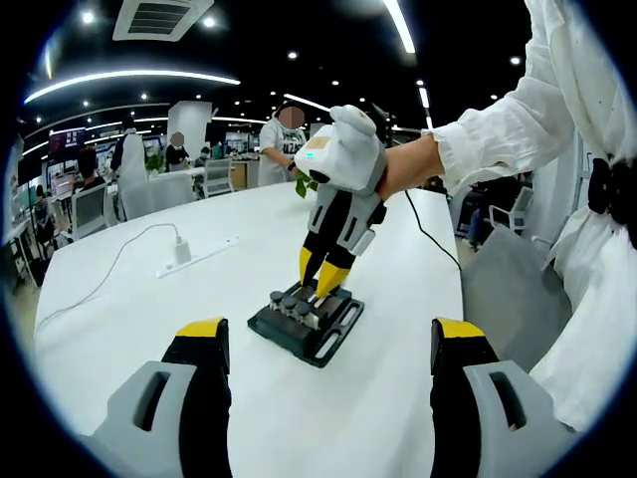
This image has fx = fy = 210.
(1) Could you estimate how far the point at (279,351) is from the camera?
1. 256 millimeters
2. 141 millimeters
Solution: 1
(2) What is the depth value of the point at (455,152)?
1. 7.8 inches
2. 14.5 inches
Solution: 1
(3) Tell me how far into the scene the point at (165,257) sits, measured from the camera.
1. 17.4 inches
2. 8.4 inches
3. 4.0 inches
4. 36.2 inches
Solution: 1
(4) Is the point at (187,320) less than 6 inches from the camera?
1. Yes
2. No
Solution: 2
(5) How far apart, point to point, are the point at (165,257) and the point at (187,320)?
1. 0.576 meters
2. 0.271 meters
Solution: 2
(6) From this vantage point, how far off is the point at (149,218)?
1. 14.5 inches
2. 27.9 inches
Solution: 2
